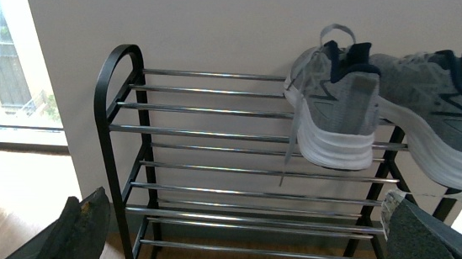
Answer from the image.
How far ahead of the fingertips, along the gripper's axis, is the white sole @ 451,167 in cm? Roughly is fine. 18
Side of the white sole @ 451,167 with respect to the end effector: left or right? right
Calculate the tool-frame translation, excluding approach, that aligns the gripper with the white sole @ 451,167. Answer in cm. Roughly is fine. 22 right, 12 down
